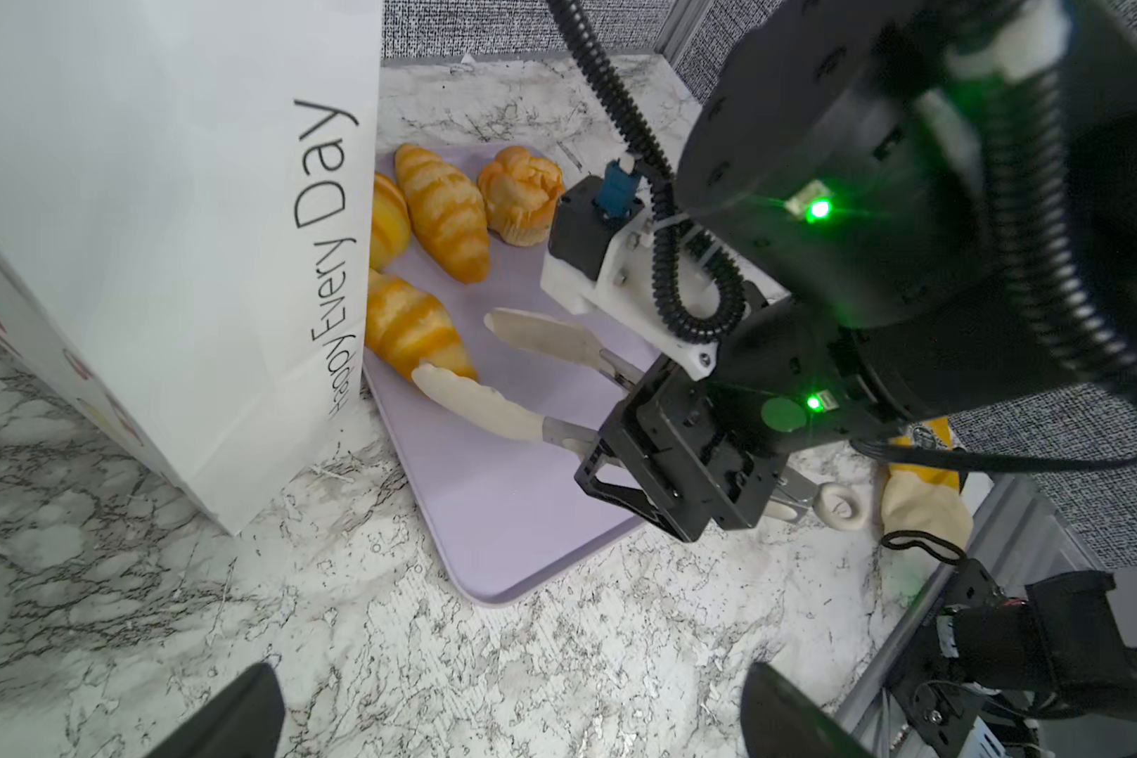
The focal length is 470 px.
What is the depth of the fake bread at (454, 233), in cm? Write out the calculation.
Real size ≈ 12.1 cm
Edges: (424, 148), (472, 283)
Size in the image = √((472 - 424)² + (283 - 148)²) = 143 px
Distance from the camera = focal length · real size / size in the image = 470 · 12.1 / 143 = 39.8 cm
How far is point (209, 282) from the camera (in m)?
0.143
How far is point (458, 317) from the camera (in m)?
0.401
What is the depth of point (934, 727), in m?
0.387
